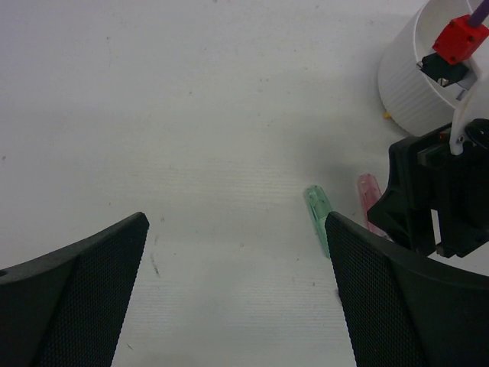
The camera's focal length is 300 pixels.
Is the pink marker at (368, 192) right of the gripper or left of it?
Right

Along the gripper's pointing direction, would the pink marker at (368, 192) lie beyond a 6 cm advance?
Yes

